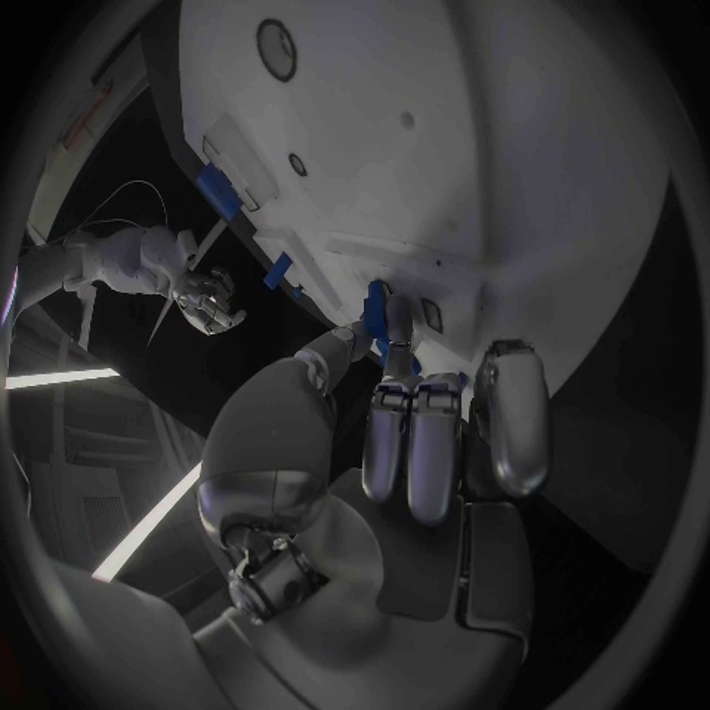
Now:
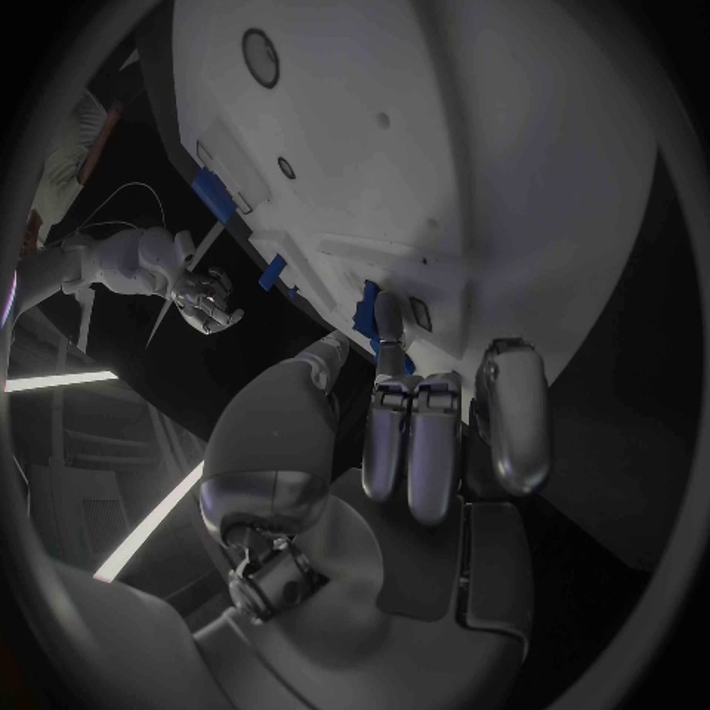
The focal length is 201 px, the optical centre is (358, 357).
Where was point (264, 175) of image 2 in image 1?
[271, 172]
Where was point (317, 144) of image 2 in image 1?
[332, 140]
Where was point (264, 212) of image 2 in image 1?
[270, 209]
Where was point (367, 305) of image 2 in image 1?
[375, 305]
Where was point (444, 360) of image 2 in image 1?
[452, 361]
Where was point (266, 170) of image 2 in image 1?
[275, 167]
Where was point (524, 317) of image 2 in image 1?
[536, 320]
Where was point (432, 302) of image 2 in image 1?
[444, 304]
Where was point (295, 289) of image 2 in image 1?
[299, 288]
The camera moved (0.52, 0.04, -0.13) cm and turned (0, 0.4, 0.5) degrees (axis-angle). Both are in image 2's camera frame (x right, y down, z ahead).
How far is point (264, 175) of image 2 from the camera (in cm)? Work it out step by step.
In image 1: (271, 172)
Lens distortion: too large to triangulate
Estimated depth ≈ 12.1 cm
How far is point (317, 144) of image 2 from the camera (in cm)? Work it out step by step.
In image 1: (332, 140)
Lens distortion: too large to triangulate
Estimated depth ≈ 6.2 cm
